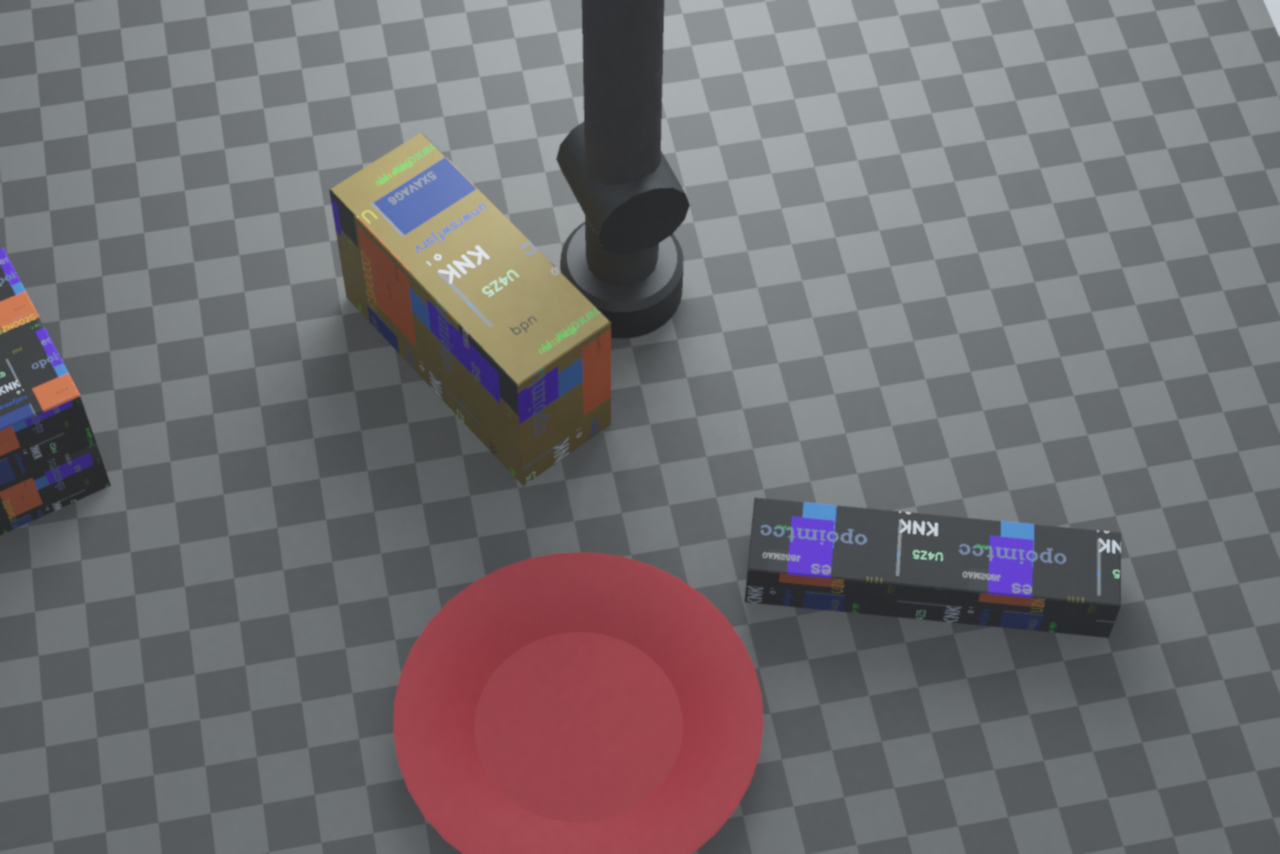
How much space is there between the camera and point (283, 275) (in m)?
1.431

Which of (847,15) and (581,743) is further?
(847,15)

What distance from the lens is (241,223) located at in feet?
4.759

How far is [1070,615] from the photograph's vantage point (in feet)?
4.245

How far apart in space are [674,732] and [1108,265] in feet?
1.308

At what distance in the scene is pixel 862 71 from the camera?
4.977 feet

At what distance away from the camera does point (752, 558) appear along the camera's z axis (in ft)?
4.238

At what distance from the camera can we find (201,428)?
1375 mm

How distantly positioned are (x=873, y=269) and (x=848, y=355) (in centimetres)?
6.3

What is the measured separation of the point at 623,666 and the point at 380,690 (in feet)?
0.423

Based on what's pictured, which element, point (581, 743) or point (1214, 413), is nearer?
point (581, 743)

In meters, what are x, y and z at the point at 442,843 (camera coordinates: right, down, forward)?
(-0.101, 0.212, 1.246)

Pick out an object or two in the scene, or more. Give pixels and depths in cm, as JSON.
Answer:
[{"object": "plate", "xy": [578, 712], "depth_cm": 128.1}]

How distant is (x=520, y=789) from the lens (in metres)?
1.258

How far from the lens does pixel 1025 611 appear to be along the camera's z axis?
51.00 inches

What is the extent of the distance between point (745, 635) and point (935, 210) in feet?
1.013

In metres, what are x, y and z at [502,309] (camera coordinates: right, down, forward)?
(-0.073, -0.062, 1.294)

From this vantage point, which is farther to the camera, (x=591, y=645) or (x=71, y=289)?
(x=71, y=289)
